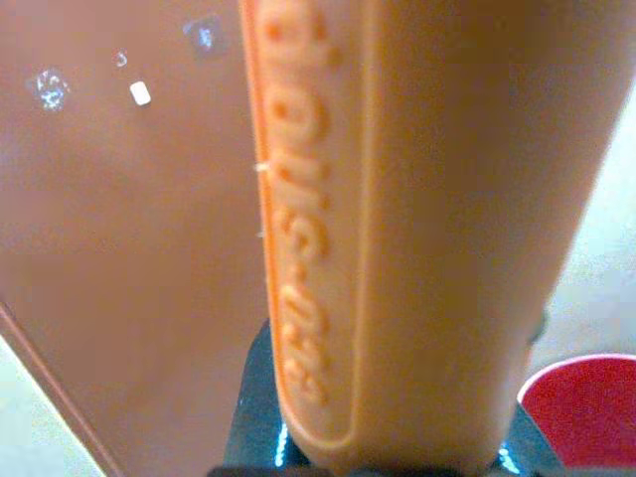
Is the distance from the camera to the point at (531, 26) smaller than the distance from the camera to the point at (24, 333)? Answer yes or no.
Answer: yes
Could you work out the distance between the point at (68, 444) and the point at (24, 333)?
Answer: 27.7 cm
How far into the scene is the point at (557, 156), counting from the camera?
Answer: 4.3 cm
